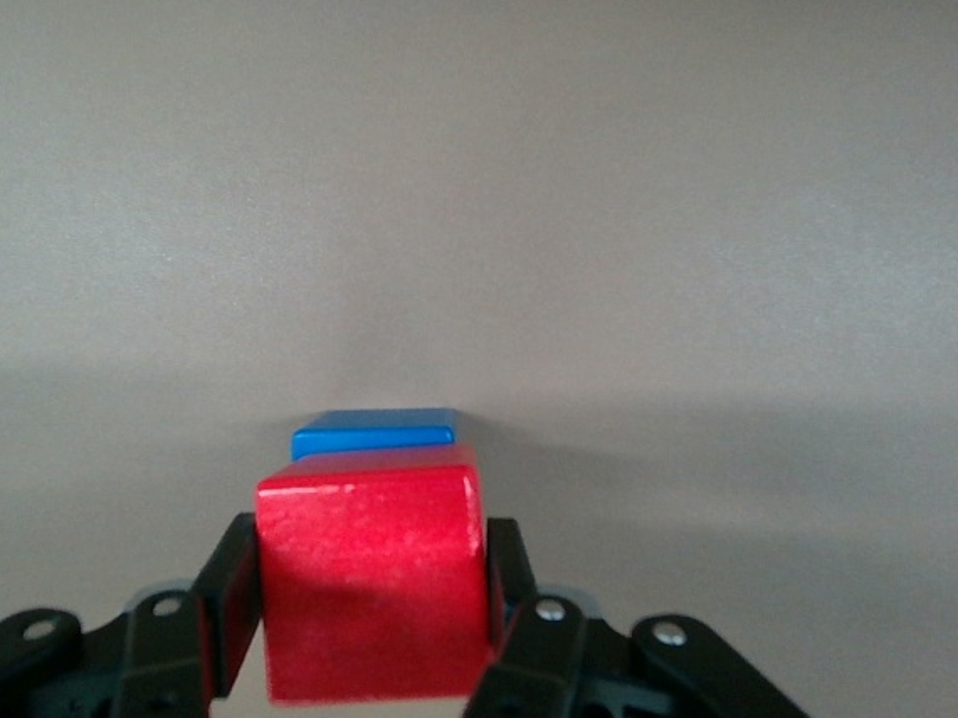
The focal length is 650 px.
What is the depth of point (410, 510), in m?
0.15
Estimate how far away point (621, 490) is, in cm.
23.6
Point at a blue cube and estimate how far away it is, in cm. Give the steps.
Position in the image: (372, 432)
Edges: (294, 437), (456, 420)
Size in pixels = √((456 − 294)² + (437 − 420)²) = 163 px
Actual size ≈ 5.1 cm
Distance = focal length × actual size ÷ size in pixels = 650 × 5.1 ÷ 163 = 20.3 cm
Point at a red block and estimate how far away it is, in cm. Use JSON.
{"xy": [368, 582], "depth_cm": 14.5}
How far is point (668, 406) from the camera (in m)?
0.23
